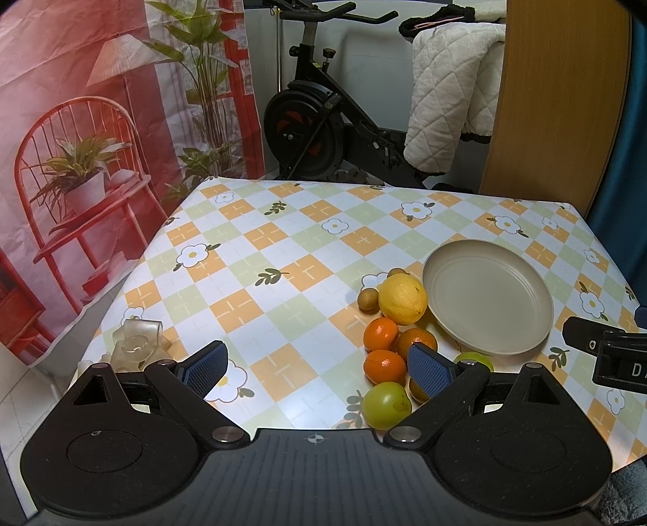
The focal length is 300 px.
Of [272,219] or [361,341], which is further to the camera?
[272,219]

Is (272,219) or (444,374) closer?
(444,374)

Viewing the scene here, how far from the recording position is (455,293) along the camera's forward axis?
372 millimetres

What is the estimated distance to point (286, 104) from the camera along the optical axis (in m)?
1.239

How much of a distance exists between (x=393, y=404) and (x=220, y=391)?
7.23 inches

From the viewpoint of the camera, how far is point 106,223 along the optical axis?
76.6cm

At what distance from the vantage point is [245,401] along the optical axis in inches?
11.62

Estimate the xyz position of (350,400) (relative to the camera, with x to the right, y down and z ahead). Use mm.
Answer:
(36, 130, 292)

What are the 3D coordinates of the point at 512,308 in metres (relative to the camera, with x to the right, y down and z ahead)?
(0.265, 0.046, 0.344)

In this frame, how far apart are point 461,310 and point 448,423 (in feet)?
1.072

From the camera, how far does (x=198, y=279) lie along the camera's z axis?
42.4 cm

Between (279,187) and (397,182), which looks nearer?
(279,187)

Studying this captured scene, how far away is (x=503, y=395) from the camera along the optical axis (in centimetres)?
8.3

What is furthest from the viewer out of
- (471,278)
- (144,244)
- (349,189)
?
(144,244)

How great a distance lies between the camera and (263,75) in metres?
1.331

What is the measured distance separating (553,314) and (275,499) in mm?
412

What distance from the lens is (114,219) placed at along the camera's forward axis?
785 millimetres

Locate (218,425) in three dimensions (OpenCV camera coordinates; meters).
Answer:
(-0.023, 0.035, 0.062)

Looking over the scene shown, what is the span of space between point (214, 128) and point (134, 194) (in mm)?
371

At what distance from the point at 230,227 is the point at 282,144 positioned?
106.8 centimetres

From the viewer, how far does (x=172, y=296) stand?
1.319 ft

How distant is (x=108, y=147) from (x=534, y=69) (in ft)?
3.662

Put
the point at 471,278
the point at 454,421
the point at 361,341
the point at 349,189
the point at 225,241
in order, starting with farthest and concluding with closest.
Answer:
the point at 349,189 > the point at 225,241 > the point at 471,278 > the point at 361,341 > the point at 454,421
